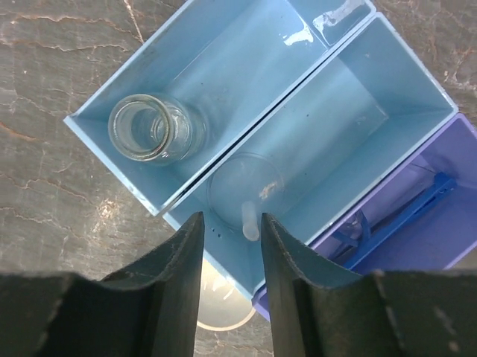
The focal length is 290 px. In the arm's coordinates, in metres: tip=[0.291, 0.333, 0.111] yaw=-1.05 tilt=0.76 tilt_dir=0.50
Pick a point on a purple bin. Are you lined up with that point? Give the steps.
Purple bin: at (436, 239)
Spot straight below the gripper: (232, 192)
Error right in the picture ≈ 0.146 m
Error up in the picture ≈ -0.031 m
Picture right, in the arm's axes = (cos(yaw), sin(yaw)) = (cos(-1.05), sin(-1.05)) = (0.498, -0.867)
Picture up, in the arm's axes = (-sin(yaw), cos(yaw)) = (0.867, 0.498)
Move = error right · picture right + error up · picture up = 0.146 · (0.498, -0.867) + (-0.031) · (0.867, 0.498) = (0.046, -0.142) m
Target = tip + move = (0.291, 0.333) + (0.046, -0.142) = (0.337, 0.191) m
Length of the move = √(0.046² + (-0.142)²) = 0.149 m
Lined up (within 0.02 m)? 0.149 ≥ 0.02, so no
